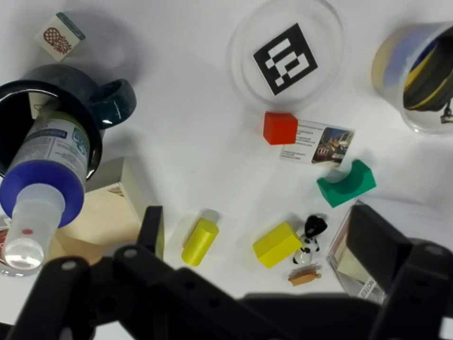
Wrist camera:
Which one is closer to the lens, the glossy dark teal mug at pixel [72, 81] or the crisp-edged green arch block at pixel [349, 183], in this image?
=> The glossy dark teal mug
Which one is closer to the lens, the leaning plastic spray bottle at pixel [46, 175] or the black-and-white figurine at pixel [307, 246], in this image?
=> The leaning plastic spray bottle
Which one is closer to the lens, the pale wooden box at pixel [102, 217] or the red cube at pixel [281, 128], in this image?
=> The red cube
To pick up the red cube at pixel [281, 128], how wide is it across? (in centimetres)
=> 3.8 centimetres
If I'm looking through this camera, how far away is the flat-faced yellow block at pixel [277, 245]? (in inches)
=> 18.6 inches
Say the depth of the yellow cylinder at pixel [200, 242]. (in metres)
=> 0.462 metres
